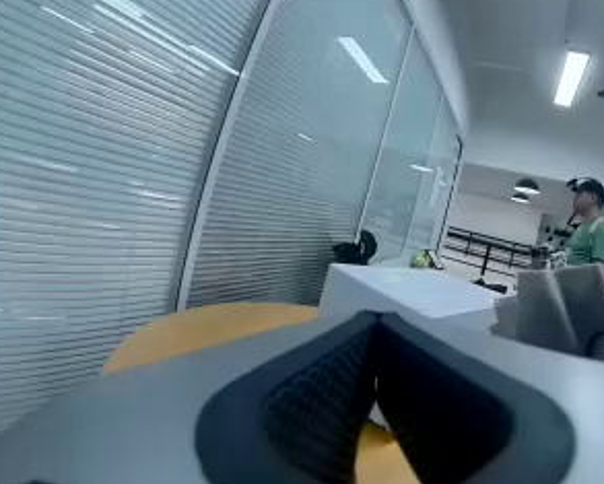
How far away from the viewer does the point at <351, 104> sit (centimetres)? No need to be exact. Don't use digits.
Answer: one hundred thirty-one centimetres
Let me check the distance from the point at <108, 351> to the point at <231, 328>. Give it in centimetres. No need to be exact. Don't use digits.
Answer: thirty-six centimetres
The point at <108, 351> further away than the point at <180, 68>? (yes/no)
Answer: yes
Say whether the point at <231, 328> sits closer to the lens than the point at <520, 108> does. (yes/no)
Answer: yes
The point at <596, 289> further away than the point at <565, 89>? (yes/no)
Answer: no
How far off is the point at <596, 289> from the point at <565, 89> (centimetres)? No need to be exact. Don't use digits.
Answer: three hundred twenty-eight centimetres
